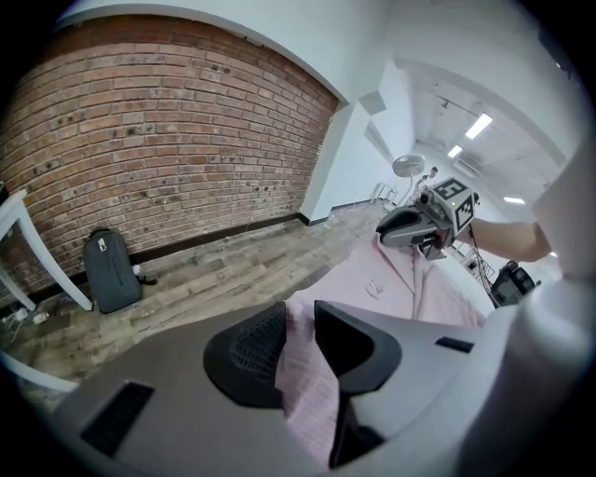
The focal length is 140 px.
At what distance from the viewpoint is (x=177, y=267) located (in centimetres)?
79.2

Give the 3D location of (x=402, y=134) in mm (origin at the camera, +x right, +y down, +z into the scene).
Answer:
(2600, -2527, 2604)

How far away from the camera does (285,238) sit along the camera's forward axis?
1428 millimetres

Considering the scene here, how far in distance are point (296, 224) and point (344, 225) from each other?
85.5cm

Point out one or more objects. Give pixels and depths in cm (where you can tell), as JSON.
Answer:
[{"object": "red brick wall", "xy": [168, 139]}, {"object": "dark backpack", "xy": [112, 271]}, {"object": "floor", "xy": [215, 275], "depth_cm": 87.7}, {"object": "white wall", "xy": [359, 157], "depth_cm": 202.9}]

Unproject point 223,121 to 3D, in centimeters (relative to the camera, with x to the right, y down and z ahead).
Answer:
(-43.4, -66.0, 62.8)

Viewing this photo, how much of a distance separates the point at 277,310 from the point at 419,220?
27.8cm

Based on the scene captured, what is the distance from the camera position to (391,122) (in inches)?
74.18

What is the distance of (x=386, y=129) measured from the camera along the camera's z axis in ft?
6.249

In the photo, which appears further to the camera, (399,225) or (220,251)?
(220,251)

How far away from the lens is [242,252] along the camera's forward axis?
1115 mm

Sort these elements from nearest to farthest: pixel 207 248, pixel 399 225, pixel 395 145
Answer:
pixel 399 225 → pixel 207 248 → pixel 395 145

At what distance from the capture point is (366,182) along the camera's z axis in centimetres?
291.9

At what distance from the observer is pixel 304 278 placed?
44.21 inches

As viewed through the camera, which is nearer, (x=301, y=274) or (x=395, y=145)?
(x=301, y=274)

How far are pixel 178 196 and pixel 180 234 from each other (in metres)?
0.297

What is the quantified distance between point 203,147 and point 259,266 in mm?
896

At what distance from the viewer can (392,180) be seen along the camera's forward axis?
4440 millimetres
